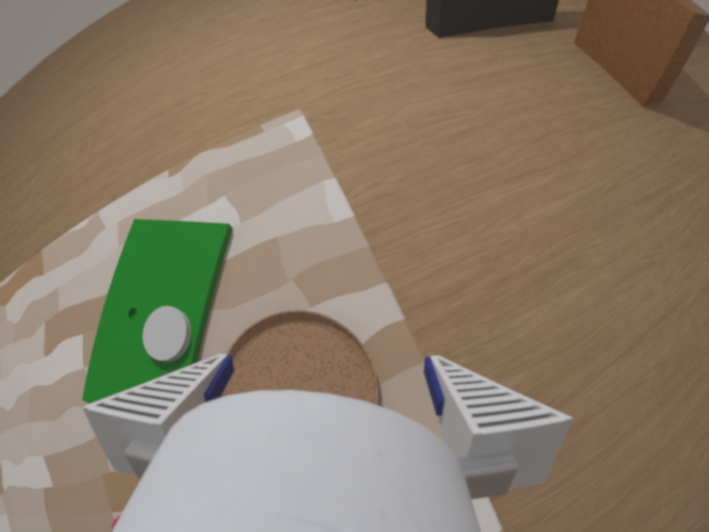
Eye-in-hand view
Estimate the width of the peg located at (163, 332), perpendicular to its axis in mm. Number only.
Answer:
51
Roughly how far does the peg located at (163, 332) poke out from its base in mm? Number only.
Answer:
9
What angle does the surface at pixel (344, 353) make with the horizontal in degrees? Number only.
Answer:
0
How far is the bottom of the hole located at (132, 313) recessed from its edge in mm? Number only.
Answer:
5
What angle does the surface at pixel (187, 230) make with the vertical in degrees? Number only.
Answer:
90
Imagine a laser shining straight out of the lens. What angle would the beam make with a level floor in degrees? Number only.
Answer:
67
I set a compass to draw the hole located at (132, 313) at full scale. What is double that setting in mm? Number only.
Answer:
12
